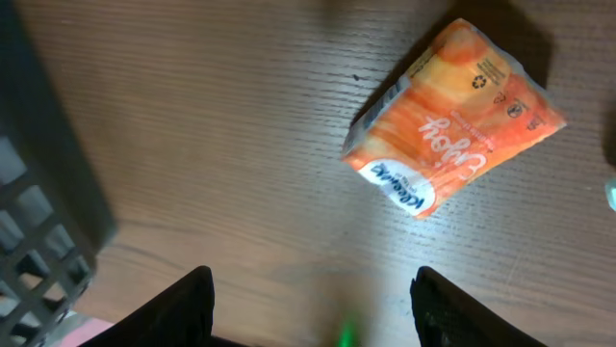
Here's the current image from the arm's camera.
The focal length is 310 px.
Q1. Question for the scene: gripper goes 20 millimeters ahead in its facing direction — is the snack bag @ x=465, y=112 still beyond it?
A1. Yep

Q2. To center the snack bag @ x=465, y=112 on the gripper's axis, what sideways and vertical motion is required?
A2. 57 millimeters right, then 42 millimeters up

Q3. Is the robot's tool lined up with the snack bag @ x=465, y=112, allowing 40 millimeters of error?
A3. Nope

